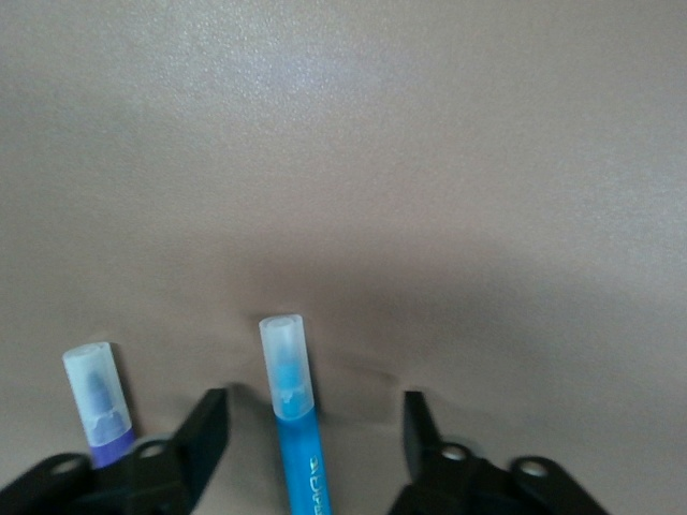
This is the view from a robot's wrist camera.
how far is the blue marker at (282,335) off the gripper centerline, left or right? Left by 1.2 centimeters
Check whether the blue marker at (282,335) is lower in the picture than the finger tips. No
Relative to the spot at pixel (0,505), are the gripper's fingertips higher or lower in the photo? Higher
